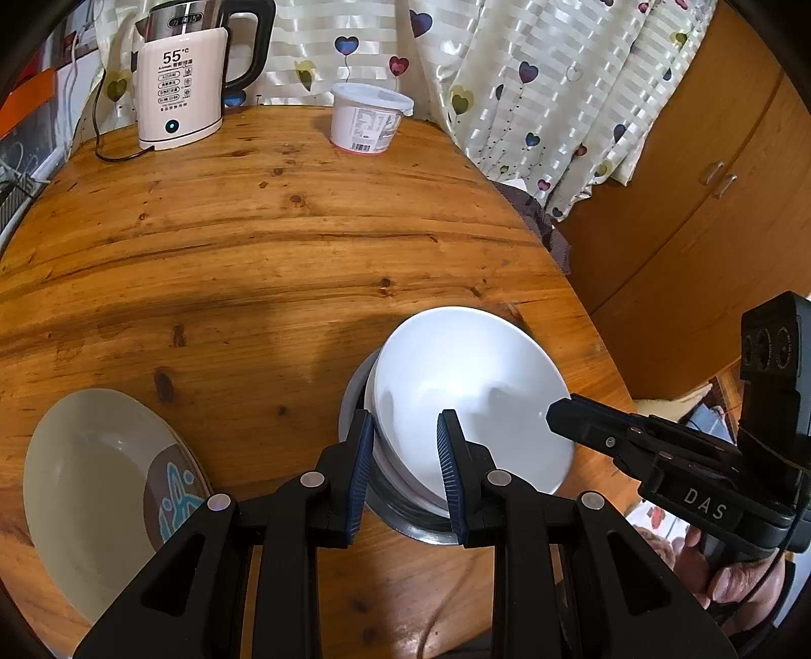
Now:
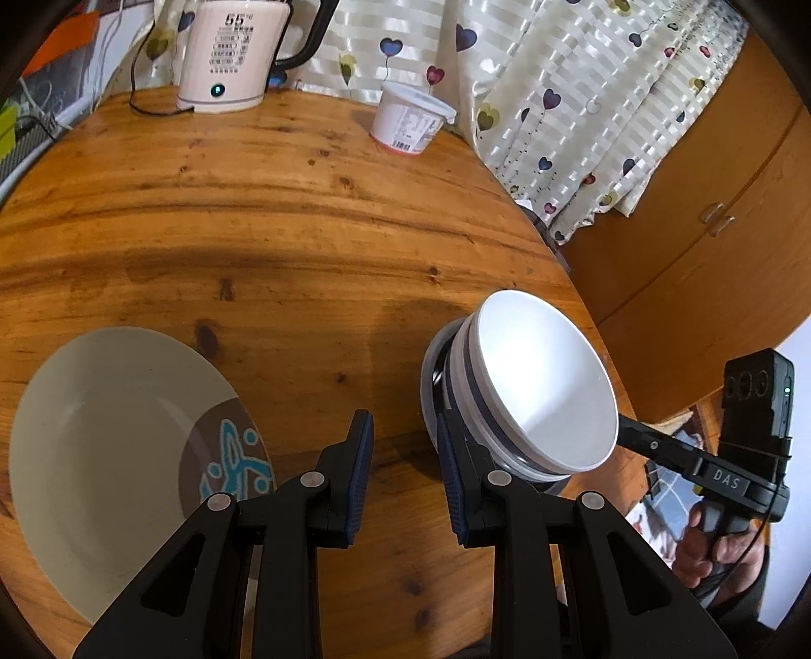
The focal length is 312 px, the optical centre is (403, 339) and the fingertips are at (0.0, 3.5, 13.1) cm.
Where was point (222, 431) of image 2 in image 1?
[168, 472]
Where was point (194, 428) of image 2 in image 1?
[149, 470]
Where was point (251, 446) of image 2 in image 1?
[189, 485]
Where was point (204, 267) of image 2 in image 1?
[160, 317]
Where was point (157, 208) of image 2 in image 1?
[120, 262]
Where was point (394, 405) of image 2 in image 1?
[332, 433]
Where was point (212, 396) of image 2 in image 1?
[159, 443]
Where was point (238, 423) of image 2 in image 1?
[179, 465]
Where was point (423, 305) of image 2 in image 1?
[371, 322]
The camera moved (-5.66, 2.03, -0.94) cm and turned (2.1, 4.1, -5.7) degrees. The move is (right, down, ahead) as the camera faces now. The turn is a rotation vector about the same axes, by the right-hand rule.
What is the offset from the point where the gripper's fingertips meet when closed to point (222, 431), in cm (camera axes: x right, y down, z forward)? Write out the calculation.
Same point in image 1: (168, 472)
Lens distortion: too large to triangulate
Estimated depth ~ 11.4 cm
Right of the camera ~ -7.8 cm
Down from the camera ~ 3.9 cm
From the fingertips = (right, down, depth) - fingertips = (-7.8, 3.9, 11.4) - (0.0, 3.5, 13.1) = (-7.8, 0.4, -1.7) cm
If I closed now, would that point be between the fingertips? no
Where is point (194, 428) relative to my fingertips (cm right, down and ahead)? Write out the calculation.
Same point in image 1: (149, 470)
Lens distortion: too large to triangulate
Estimated depth ~ 11.1 cm
Right of the camera ~ -9.2 cm
Down from the camera ~ 3.9 cm
From the fingertips = (right, down, depth) - fingertips = (-9.2, 3.9, 11.1) - (0.0, 3.5, 13.1) = (-9.2, 0.4, -2.0) cm
If I closed now, would that point be between the fingertips? no
